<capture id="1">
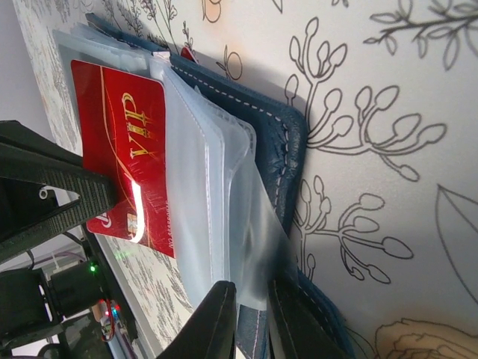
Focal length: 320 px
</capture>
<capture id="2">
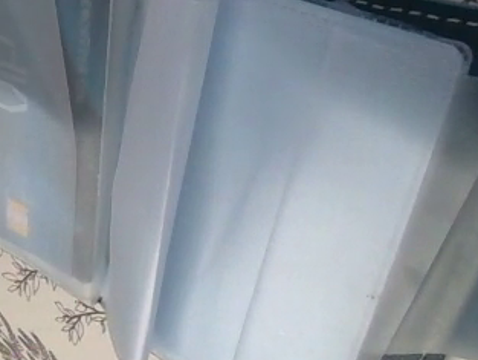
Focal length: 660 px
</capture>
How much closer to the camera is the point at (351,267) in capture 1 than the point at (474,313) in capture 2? 0.06 m.
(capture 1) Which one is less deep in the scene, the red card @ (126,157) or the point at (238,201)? The point at (238,201).
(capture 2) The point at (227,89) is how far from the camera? 0.13 m.
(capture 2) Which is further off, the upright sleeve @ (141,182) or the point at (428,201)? The upright sleeve @ (141,182).
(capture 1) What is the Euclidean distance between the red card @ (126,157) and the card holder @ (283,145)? 0.08 m.
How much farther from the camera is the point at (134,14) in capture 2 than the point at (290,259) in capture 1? 0.05 m.
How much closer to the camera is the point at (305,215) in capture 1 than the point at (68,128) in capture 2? 0.08 m.
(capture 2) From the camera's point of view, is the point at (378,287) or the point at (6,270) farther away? The point at (6,270).
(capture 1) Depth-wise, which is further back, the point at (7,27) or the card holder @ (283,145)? The point at (7,27).
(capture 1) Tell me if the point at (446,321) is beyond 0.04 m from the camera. Yes.
